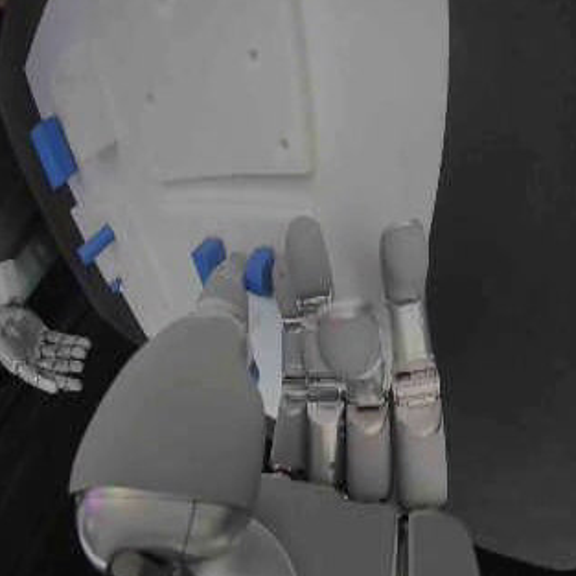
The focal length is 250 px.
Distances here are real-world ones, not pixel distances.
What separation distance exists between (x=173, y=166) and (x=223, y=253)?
0.053m

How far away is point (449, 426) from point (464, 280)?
103mm

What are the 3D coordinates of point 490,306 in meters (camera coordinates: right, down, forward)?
(0.096, 0.003, 0.099)

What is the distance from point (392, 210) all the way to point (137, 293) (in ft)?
0.979

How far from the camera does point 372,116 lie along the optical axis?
0.281 ft

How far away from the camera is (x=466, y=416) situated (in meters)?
0.139

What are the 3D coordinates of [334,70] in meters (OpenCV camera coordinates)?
(0.018, -0.065, 0.083)

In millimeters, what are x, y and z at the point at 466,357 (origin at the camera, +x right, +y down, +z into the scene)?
(101, 27, 120)

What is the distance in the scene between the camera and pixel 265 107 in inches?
3.78

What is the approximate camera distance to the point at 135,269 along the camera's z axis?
0.243 meters

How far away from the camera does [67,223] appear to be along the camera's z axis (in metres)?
0.368

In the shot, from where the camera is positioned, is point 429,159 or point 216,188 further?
point 216,188

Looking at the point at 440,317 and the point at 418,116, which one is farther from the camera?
the point at 440,317

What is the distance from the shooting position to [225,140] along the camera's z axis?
0.370 feet

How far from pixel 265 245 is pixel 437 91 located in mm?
98

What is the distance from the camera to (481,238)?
8.9cm

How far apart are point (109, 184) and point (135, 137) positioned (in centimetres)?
8.0

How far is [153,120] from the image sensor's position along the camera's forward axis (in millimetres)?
127

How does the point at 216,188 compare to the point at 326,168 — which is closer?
the point at 326,168

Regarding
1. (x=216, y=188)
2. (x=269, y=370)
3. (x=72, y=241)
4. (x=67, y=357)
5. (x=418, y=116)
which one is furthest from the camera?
(x=72, y=241)

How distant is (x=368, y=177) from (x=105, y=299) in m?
0.589

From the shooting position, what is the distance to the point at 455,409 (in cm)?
14.2

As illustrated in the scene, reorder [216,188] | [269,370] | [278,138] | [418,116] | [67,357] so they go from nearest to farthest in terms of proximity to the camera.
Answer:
[418,116], [278,138], [216,188], [269,370], [67,357]
